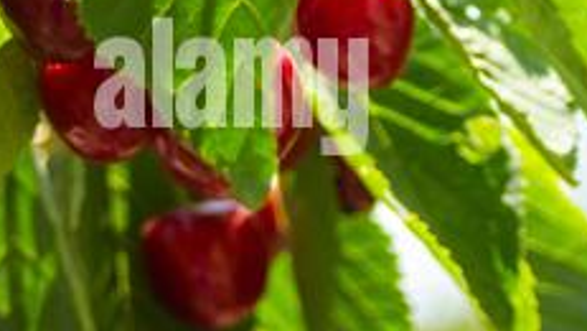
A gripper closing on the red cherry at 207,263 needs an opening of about 2 centimetres.
